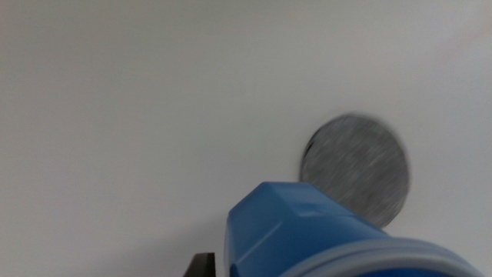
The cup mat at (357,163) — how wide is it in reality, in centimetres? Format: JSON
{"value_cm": 9.0}
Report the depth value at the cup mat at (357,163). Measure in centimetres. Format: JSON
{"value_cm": 26.8}
